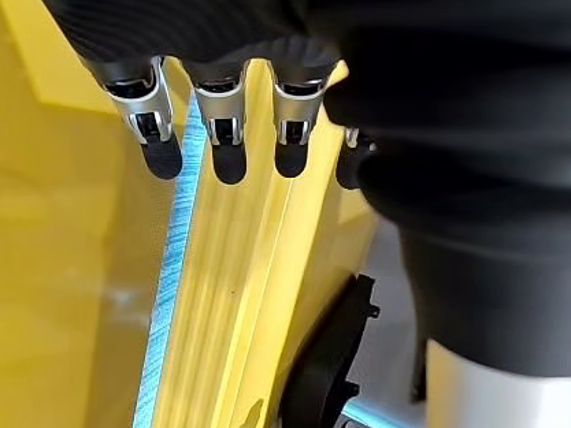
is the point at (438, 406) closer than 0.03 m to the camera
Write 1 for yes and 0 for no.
0
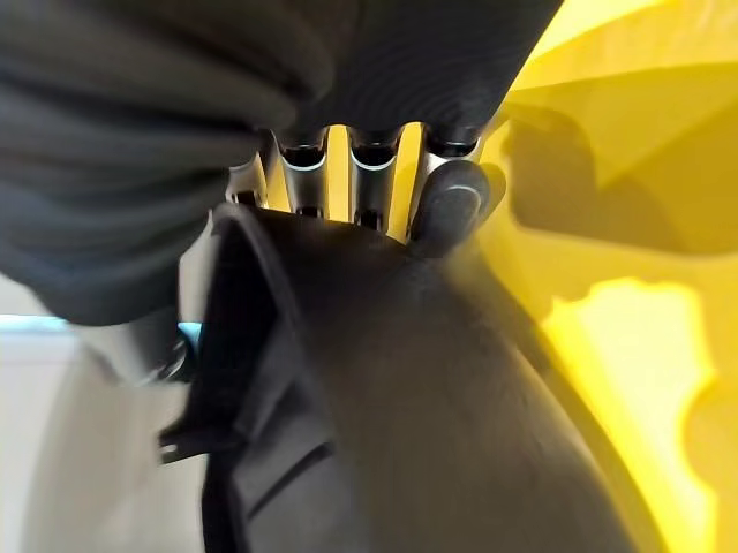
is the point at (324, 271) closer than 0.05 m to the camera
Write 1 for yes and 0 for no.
0
